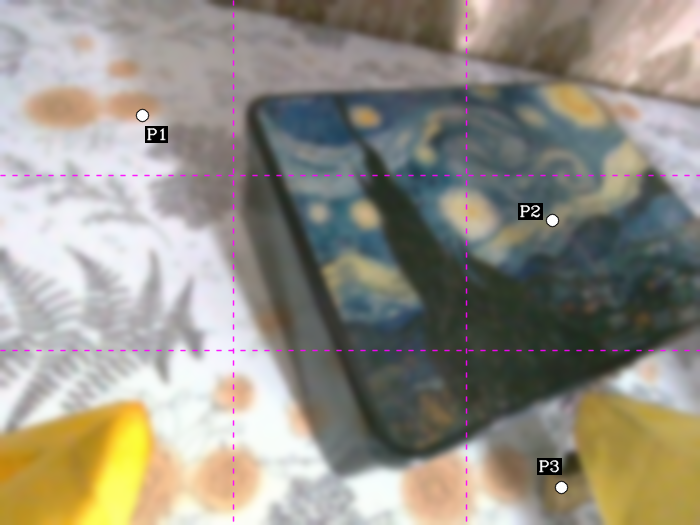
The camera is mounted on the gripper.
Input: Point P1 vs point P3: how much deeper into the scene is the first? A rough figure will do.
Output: Point P1 is farther by 3 inches.
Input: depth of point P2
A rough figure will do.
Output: Close to 9 inches.
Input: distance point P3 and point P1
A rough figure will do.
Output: I'd say 13 inches.
